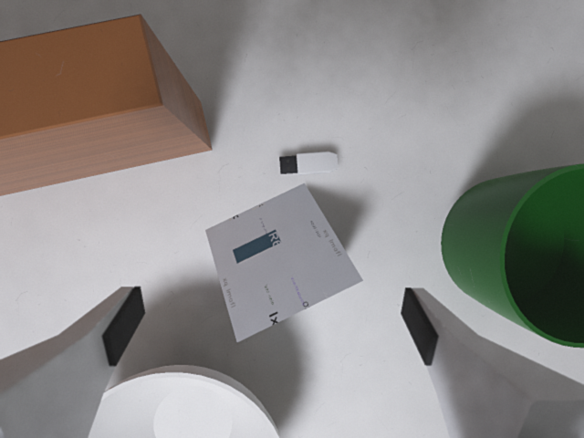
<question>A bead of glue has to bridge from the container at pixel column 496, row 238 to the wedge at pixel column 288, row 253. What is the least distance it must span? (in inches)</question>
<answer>2.8</answer>
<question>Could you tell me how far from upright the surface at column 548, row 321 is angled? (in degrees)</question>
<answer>2</answer>
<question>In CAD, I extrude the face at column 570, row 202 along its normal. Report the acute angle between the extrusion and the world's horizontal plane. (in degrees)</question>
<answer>4</answer>
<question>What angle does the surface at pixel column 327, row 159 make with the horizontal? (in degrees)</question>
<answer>3</answer>
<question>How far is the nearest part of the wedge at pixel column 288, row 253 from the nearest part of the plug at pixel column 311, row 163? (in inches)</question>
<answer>0.2</answer>
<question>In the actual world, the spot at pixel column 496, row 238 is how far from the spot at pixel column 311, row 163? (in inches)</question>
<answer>4.8</answer>
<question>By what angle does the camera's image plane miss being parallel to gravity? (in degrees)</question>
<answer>85</answer>
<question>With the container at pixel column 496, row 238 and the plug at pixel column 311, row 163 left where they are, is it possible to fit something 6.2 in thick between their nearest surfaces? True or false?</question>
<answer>false</answer>
